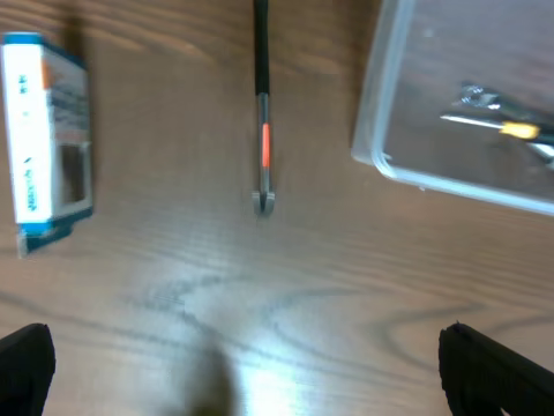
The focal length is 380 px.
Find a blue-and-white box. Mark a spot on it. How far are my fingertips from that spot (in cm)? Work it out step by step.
Where the fingertips would meet: at (257, 341), depth ~ 9.5 cm
Blue-and-white box: at (44, 74), depth ~ 24.7 cm
Ahead = object depth - fingertip depth = 24.7 - 9.5 = 15.2 cm
Right of the fingertips ~ -14.3 cm
Down from the fingertips ~ -12.3 cm
Straight-line distance = sqrt(ahead**2 + right**2 + down**2) = sqrt(15.2**2 + (-14.3)**2 + (-12.3)**2) = 24.2 cm
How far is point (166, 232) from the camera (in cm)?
33.6
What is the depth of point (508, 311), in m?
0.36
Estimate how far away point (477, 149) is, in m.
0.34
